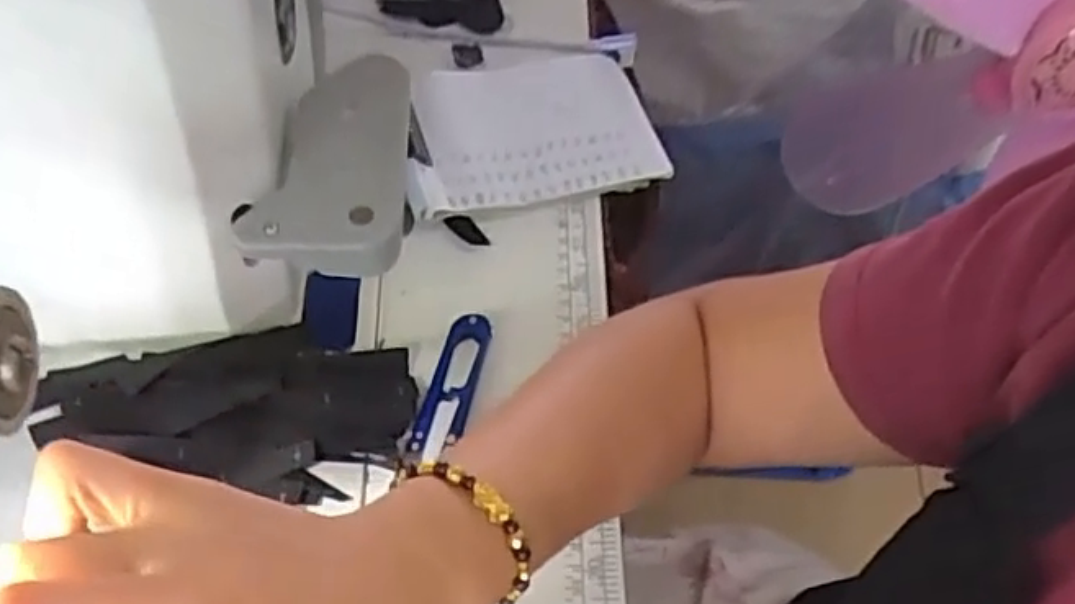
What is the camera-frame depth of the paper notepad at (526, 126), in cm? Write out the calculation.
Edge pixels: (410, 193), (671, 163)
Actual size parallel to the image plane ≈ 14.6 cm
Size in the image = √((671 - 410)² + (193 - 163)²) = 263 px
Focal length ≈ 970 px
Distance from the camera = focal length × actual size / size in the image = 970 × 14.6 / 263 = 53.8 cm
